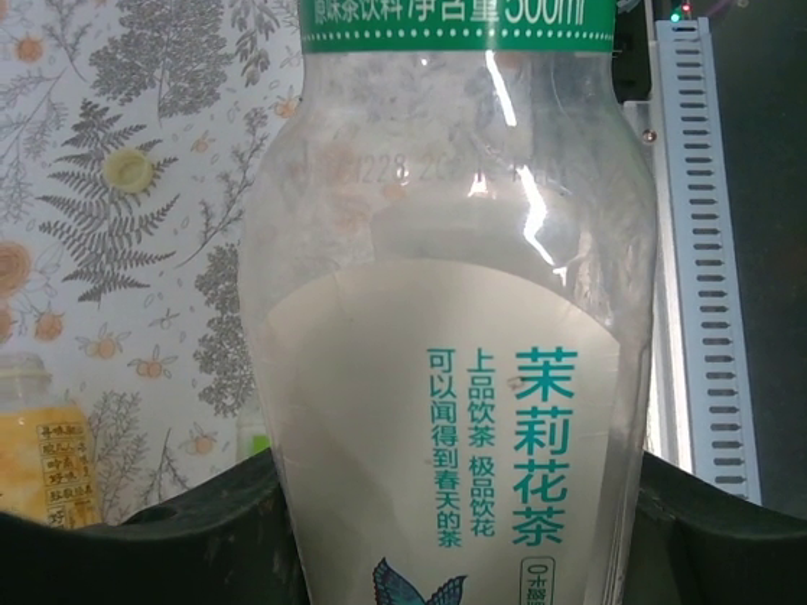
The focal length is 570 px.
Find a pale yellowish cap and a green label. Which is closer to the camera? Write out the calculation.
Pale yellowish cap: pixel (126, 168), depth ≈ 40.2 cm
Green label: pixel (341, 20), depth ≈ 6.4 cm
Compare the depths: 6.4 < 40.2
Closer: green label
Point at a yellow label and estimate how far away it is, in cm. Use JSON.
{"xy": [46, 442], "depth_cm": 31.1}
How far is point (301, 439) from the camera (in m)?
0.075
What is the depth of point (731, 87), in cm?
41.2
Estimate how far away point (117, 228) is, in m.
0.392
